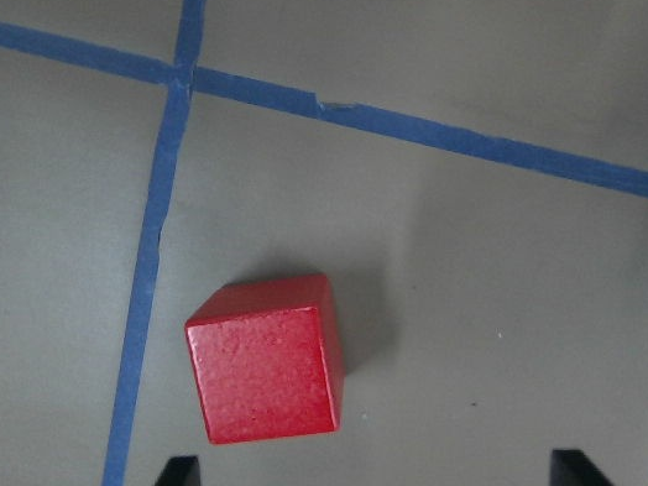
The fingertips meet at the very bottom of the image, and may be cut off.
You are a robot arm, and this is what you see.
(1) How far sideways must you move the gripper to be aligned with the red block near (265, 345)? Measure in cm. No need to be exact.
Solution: Maybe 3cm left.
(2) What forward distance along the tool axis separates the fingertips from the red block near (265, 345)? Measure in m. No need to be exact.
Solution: 0.04m or so.
